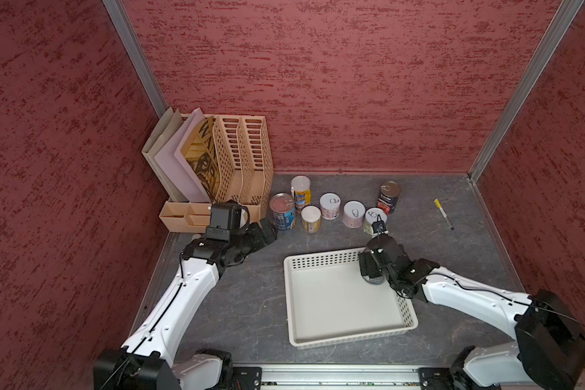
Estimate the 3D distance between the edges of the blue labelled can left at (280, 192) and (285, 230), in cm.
13.3
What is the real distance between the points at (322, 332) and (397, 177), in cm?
69.0
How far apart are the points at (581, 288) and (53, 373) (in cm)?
125.1
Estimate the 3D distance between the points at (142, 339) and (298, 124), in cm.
82.9
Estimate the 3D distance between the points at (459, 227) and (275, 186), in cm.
71.2
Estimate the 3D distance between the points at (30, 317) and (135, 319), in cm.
35.7
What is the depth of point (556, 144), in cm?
84.7
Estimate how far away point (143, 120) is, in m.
0.948
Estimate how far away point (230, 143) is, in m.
1.122
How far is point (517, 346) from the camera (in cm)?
52.8
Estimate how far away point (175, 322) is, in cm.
45.0
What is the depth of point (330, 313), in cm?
86.8
